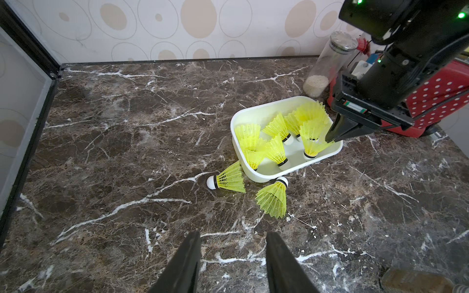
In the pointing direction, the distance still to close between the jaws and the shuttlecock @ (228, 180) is 7.8 in.
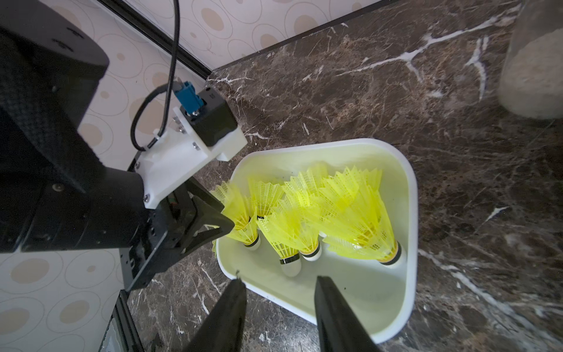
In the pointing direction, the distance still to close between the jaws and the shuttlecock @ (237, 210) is 6.7 in.
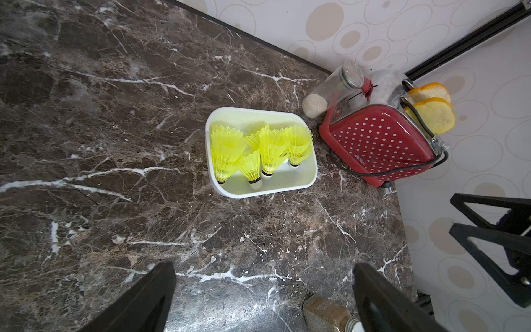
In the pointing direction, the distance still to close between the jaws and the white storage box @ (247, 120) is 13.1 in.
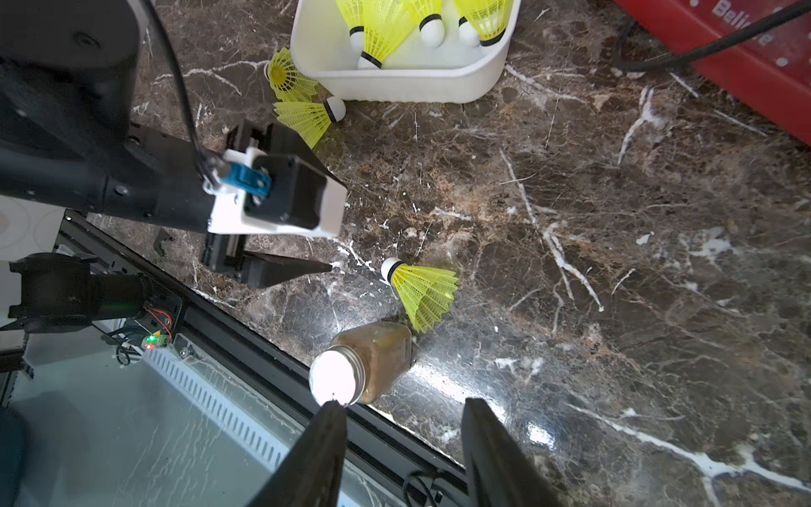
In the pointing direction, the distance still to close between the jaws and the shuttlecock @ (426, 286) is 6.5 in.
